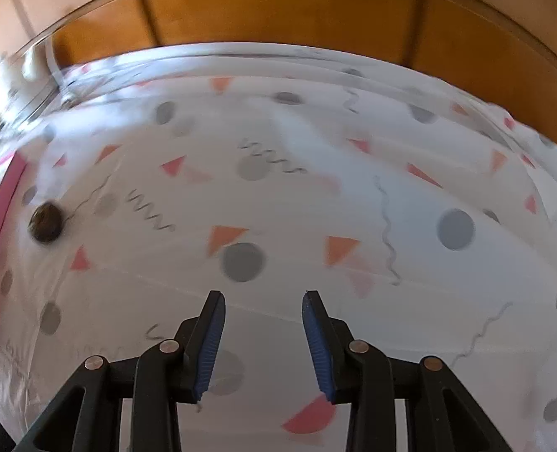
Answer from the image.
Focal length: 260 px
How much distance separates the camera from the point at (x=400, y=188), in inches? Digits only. 7.0
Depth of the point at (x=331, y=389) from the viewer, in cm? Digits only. 6.4
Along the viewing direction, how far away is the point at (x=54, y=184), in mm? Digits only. 222
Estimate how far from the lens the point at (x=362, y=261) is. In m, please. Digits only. 0.176
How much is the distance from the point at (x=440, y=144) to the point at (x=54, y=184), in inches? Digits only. 17.0
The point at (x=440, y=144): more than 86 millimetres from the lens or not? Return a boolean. true
